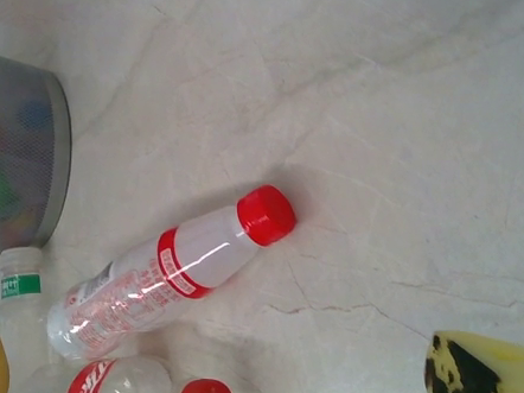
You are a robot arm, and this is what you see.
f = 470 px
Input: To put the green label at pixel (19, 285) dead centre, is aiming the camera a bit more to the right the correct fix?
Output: no
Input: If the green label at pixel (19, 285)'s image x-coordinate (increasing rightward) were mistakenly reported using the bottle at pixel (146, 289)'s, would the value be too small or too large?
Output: too large
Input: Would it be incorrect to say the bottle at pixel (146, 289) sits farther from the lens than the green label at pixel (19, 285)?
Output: yes
